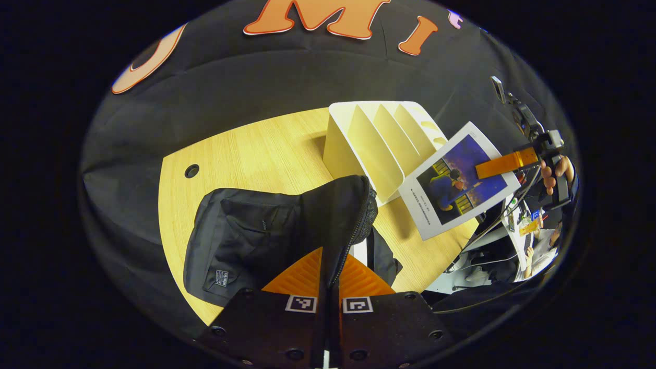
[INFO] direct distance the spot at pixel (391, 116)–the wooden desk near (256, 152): 15.5in
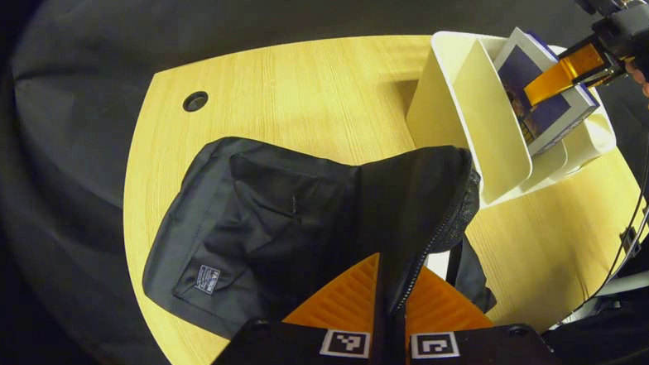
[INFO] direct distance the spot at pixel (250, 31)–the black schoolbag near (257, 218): 16.5in
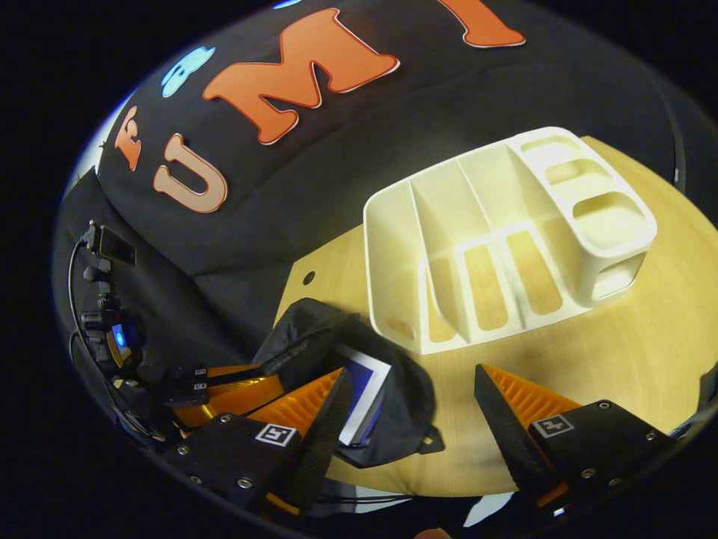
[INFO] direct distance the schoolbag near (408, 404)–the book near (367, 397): 2.8in
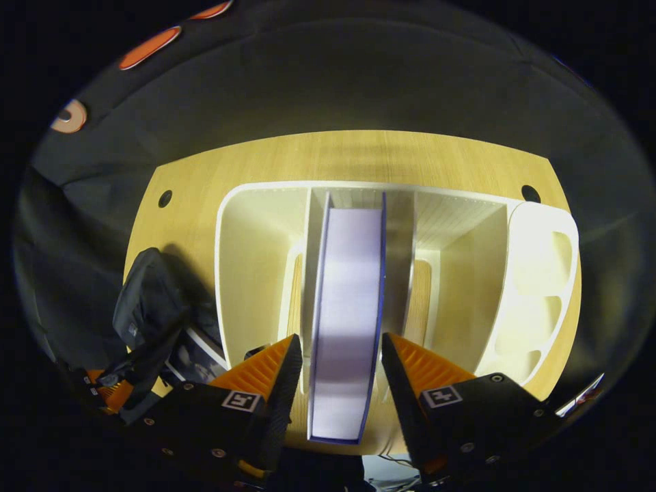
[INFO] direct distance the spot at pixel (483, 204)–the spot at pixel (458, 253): 4.3in
